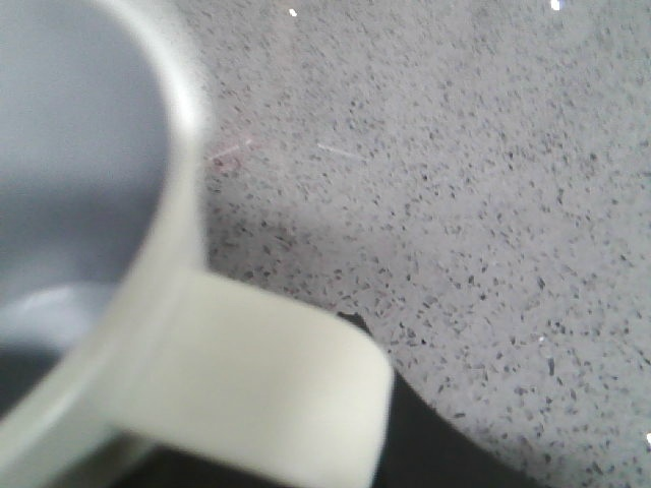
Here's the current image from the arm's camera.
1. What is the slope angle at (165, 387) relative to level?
8°
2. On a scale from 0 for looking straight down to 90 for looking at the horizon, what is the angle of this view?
33°
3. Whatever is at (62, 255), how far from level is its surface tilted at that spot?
73°
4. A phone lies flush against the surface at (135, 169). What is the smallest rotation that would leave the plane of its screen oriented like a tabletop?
80°
